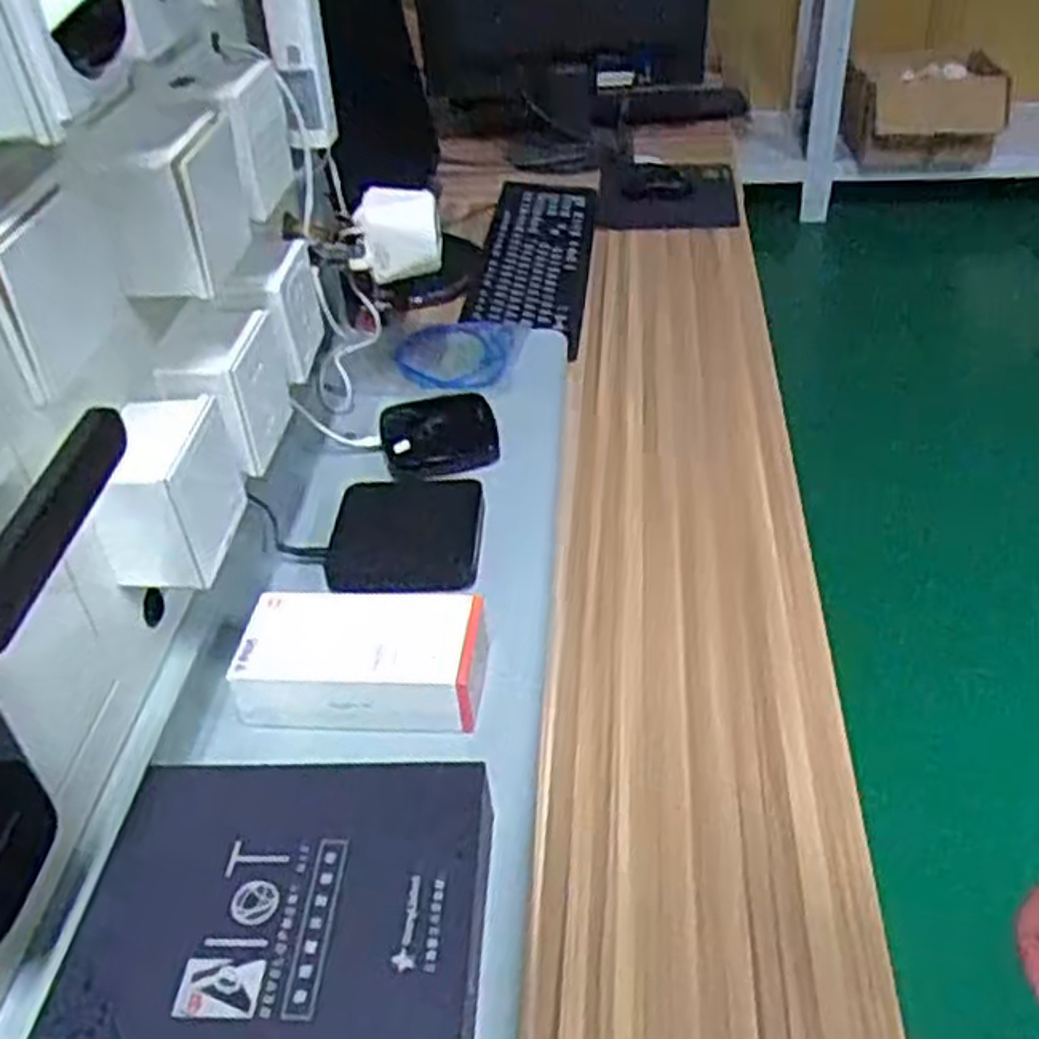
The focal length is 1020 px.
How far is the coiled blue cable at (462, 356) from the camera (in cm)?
103.3
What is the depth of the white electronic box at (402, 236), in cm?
89.7
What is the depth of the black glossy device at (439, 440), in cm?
91.0
